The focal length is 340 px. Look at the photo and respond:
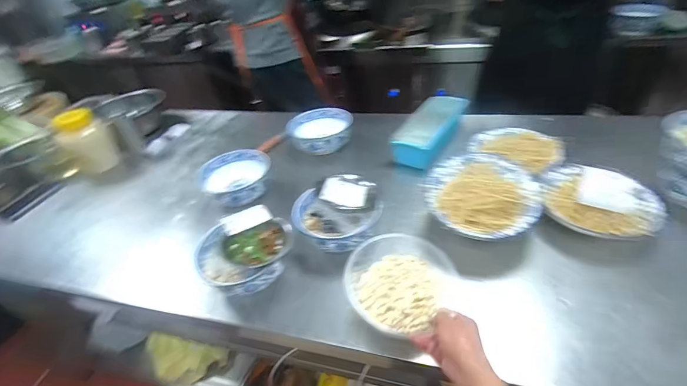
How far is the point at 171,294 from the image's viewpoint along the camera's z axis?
107.9cm

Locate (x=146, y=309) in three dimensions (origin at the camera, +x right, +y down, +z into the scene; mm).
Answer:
(-596, 353, 1033)

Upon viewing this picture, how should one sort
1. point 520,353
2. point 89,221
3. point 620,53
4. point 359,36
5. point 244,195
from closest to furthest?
point 520,353 < point 244,195 < point 89,221 < point 620,53 < point 359,36

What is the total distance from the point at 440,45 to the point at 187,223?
1417mm

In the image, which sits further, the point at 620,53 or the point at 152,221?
the point at 620,53

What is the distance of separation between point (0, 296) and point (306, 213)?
41.72 inches

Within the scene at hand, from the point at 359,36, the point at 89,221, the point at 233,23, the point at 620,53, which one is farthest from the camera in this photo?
the point at 359,36

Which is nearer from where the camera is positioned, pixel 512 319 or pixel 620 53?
pixel 512 319

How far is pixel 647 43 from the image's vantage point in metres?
1.39

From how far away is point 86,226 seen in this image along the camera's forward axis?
0.91m

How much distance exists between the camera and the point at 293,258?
72.8cm

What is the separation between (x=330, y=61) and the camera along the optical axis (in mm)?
1763

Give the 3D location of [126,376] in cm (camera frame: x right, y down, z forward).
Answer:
(-76.1, 64.4, 119.8)

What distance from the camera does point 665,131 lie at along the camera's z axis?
64.5 cm

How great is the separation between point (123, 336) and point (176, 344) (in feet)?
0.89

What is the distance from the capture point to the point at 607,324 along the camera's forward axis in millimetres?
523

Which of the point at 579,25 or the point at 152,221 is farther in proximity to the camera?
the point at 579,25

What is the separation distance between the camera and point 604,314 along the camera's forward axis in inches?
21.09

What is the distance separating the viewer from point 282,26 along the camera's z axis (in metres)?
1.33

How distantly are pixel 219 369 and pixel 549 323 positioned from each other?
101.1 cm

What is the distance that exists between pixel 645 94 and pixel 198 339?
2.06m

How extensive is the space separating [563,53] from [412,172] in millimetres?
978

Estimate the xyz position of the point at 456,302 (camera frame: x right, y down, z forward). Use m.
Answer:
(0.202, 0.194, 0.609)
